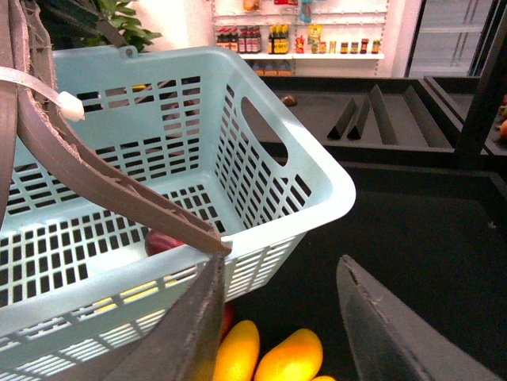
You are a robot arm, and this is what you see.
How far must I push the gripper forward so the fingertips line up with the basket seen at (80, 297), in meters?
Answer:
around 0.039 m
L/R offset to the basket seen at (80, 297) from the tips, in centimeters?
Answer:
9.9 cm left
